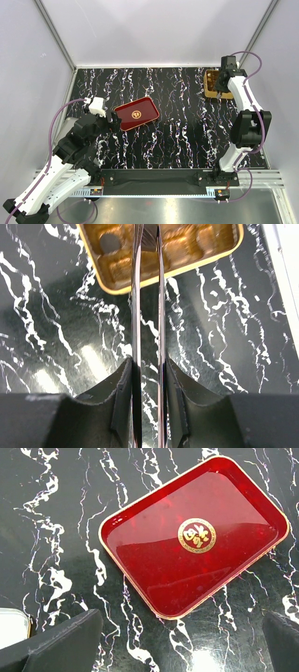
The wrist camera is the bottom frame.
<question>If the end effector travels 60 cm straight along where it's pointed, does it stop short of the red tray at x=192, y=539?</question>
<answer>no</answer>
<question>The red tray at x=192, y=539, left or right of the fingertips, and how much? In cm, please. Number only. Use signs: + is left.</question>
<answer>-1.0</answer>
